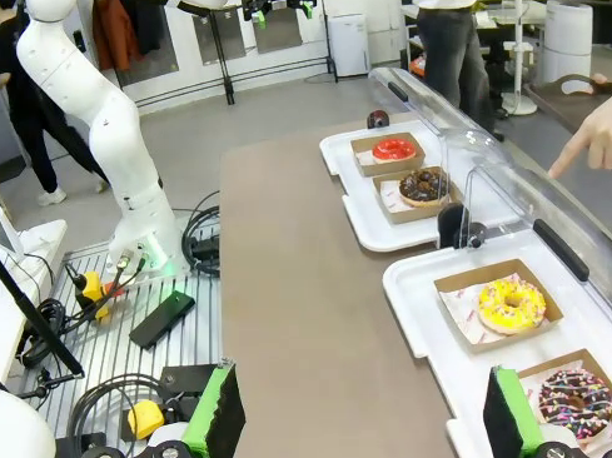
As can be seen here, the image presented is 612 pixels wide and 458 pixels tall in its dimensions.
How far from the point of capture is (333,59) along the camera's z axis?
431.3 cm

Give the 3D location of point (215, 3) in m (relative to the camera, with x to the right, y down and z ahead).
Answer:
(-0.209, -0.510, 0.930)

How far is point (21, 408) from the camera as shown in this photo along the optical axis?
12.92 inches

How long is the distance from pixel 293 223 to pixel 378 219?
162mm

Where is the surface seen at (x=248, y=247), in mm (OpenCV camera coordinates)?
(-105, 33, 824)

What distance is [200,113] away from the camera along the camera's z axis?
405.6cm

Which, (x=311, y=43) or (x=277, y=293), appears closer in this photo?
(x=277, y=293)

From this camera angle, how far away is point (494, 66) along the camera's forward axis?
3127mm

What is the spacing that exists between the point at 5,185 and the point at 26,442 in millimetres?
4367

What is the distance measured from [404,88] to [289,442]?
2.151 ft

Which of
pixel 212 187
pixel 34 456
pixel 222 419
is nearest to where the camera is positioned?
pixel 222 419

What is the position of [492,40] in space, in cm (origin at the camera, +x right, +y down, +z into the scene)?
(137.4, -143.7, 302.1)

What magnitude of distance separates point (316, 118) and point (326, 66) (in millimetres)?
1201

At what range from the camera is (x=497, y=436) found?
117 mm

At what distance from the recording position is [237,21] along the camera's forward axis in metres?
4.036

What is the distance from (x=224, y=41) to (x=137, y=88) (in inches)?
38.23

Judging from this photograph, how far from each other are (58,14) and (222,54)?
3.660 m

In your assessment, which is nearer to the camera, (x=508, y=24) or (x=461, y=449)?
(x=461, y=449)

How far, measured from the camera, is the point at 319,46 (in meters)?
4.305

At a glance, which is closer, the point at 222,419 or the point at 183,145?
the point at 222,419

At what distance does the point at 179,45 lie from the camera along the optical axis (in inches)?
157.99

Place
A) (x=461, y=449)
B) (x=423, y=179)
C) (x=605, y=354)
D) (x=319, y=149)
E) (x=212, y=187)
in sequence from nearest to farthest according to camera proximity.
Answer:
(x=461, y=449) → (x=605, y=354) → (x=423, y=179) → (x=319, y=149) → (x=212, y=187)

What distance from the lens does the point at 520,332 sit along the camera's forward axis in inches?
20.94
